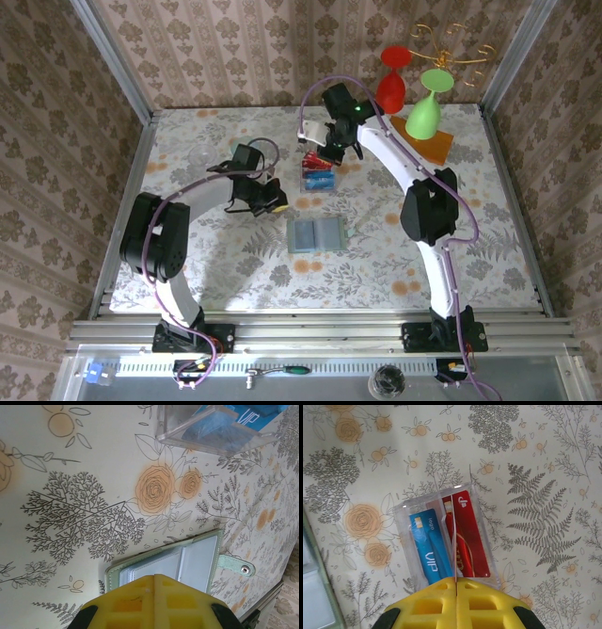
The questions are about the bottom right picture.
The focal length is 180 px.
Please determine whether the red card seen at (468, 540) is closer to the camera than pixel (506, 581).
Yes
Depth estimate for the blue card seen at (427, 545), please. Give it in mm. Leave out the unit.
190
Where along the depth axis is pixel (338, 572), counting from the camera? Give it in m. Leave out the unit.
0.20
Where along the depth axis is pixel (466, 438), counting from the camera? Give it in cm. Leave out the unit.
23
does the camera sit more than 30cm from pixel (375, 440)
No
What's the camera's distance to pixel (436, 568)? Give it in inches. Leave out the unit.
7
